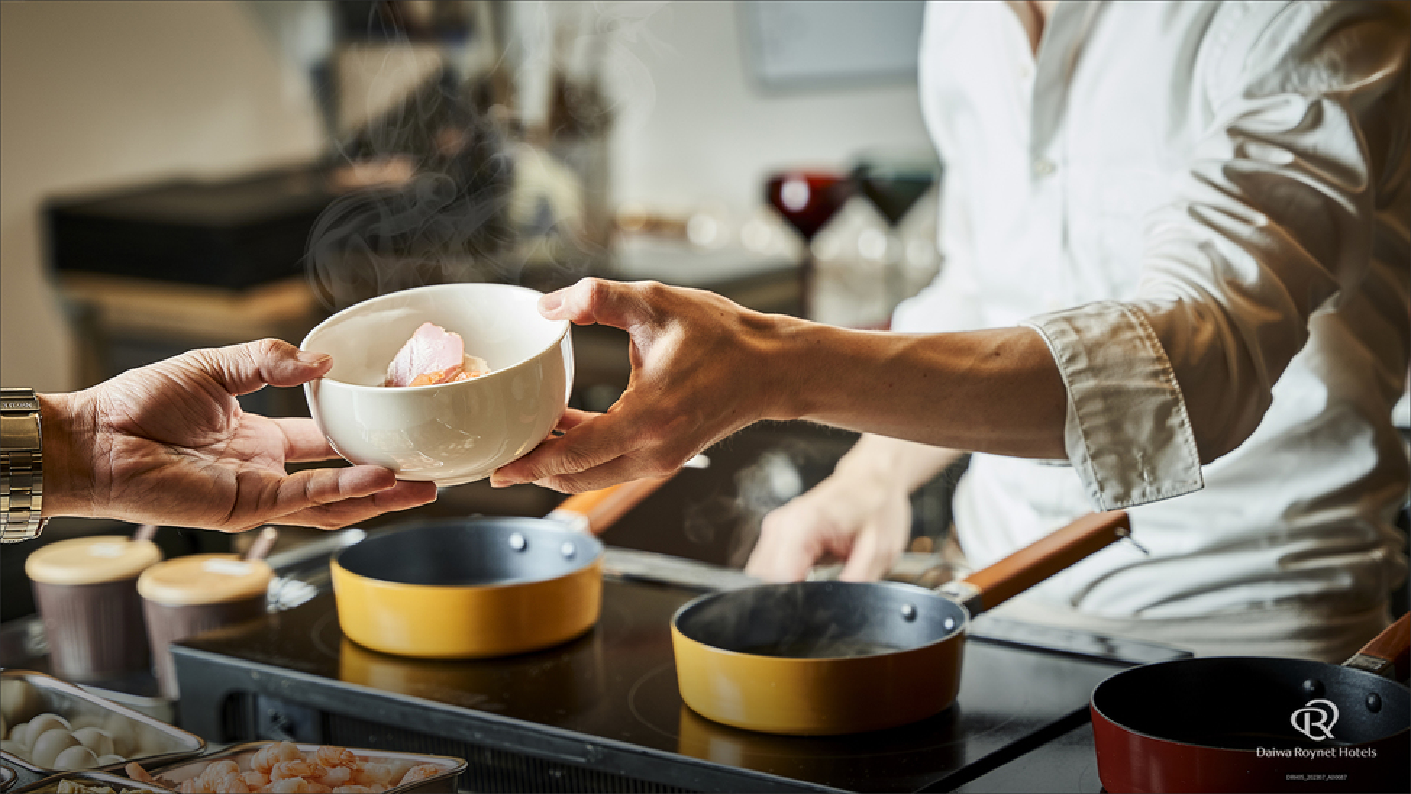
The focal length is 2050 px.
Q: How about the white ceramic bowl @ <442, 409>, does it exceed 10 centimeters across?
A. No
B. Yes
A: B. Yes
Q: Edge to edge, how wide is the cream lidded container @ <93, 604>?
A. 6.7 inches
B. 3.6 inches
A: B. 3.6 inches
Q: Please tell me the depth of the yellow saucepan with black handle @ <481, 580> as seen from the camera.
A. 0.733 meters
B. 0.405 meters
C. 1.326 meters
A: C. 1.326 meters
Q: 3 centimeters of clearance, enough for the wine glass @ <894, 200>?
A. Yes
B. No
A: B. No
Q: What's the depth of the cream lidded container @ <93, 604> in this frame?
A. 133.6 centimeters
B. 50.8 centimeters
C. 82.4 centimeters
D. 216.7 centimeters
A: A. 133.6 centimeters
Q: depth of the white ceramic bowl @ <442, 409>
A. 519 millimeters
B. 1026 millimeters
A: B. 1026 millimeters
